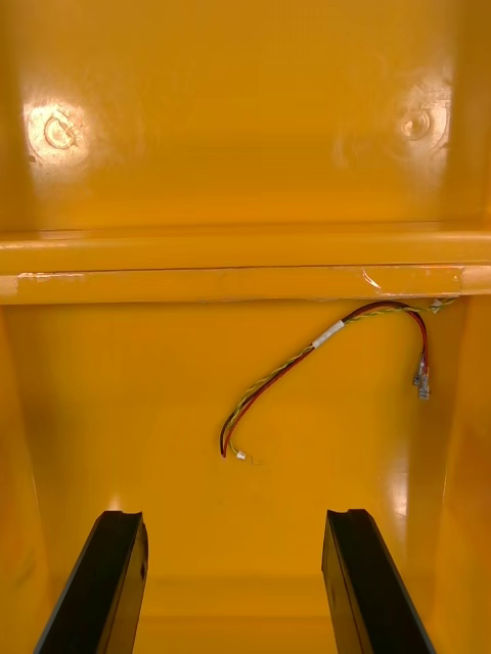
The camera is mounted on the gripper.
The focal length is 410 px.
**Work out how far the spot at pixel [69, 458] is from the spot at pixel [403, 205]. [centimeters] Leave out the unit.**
28.3

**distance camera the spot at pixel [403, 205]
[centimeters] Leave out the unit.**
24.5

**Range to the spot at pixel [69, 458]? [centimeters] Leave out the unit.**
28.9

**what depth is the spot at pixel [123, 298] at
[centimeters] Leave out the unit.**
19.5

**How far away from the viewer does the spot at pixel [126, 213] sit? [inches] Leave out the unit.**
9.7

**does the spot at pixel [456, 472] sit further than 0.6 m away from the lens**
no

